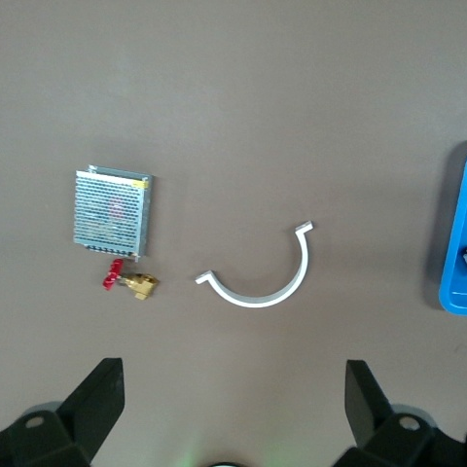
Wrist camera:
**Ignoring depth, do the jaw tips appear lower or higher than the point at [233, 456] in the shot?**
higher

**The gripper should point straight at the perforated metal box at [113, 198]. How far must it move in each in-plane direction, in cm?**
left by 20.1 cm, up by 8.5 cm

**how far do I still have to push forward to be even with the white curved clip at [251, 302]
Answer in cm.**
43.2 cm

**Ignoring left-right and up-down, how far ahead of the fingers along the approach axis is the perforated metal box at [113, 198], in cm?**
39.3 cm

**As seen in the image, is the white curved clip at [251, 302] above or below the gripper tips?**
above

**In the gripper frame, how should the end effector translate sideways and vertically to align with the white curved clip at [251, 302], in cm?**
left by 0.1 cm, down by 7.8 cm

